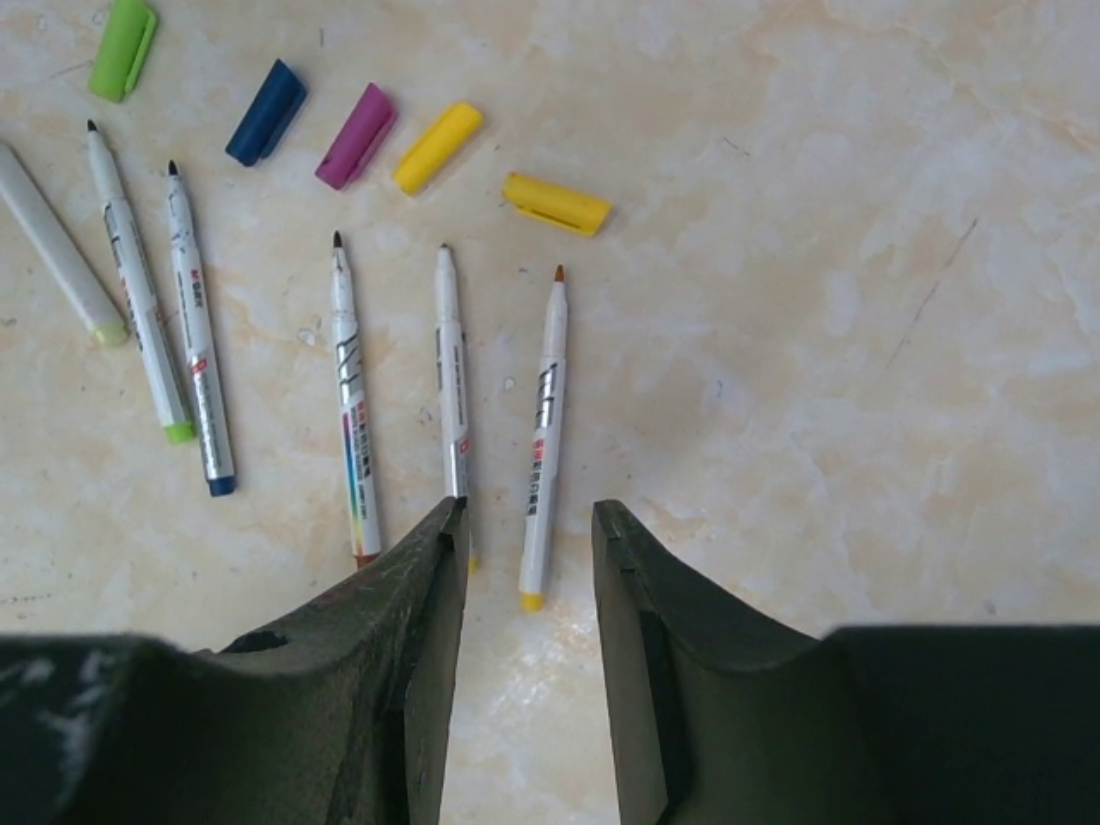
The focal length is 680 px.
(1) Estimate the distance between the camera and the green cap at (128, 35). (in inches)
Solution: 10.3
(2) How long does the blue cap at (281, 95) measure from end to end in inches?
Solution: 1.5
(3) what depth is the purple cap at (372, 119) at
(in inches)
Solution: 10.2
